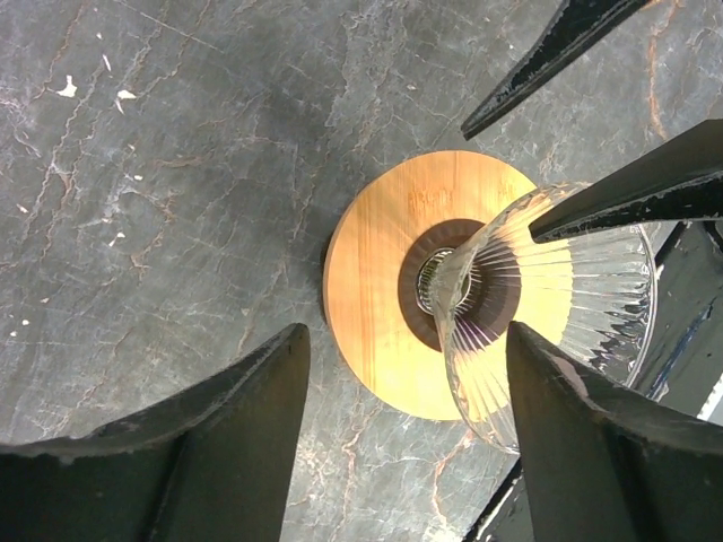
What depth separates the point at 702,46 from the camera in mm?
363

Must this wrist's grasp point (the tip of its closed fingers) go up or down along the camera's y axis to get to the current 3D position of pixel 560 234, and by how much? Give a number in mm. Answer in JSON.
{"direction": "up", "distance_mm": 30}

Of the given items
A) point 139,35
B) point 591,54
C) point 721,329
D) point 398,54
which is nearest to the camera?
point 139,35

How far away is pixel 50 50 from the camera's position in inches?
10.07

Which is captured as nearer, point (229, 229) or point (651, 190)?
point (651, 190)

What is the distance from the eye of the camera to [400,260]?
0.206 metres

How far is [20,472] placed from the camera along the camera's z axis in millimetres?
46

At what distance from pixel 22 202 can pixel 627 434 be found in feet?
0.933

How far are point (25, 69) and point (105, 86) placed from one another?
3.4 cm

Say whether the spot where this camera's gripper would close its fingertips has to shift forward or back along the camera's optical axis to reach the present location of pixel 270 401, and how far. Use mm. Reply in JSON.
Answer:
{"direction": "back", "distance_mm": 39}

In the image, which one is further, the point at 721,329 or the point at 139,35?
the point at 721,329

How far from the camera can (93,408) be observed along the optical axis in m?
0.268

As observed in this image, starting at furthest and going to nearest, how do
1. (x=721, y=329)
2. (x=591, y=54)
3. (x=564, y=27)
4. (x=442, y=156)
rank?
(x=721, y=329), (x=591, y=54), (x=442, y=156), (x=564, y=27)

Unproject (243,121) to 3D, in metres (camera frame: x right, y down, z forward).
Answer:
(-0.065, -0.083, 0.280)

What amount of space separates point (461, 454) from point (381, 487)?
2.29 inches

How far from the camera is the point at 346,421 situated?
30.3 cm

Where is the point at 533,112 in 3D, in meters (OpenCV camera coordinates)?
(0.119, -0.109, 0.326)

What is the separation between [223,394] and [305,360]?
5.3 cm

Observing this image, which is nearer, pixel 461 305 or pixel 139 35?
pixel 461 305

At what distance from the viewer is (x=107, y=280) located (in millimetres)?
267

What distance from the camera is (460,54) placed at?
310mm

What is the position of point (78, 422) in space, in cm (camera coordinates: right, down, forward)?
(-14.5, 7.9, 26.7)

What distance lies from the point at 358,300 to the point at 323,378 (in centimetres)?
11.1

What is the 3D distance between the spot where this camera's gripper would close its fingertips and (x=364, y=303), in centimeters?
5.6

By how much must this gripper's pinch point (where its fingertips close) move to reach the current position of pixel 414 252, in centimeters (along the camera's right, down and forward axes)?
(0.9, -2.7, 5.9)

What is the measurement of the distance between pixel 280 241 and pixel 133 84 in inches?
4.31

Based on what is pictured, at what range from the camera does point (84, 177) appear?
262 millimetres
